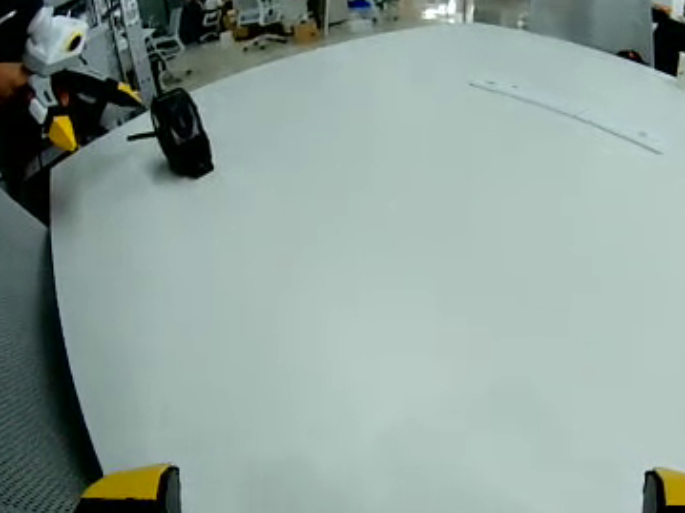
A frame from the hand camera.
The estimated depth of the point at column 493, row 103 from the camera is 45.0 cm.
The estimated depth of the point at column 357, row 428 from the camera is 17.8 cm.
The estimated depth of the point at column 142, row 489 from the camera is 8.5 cm.
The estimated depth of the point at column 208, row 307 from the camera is 25.1 cm.
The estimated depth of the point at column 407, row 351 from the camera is 20.7 cm.
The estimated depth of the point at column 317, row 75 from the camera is 60.1 cm.
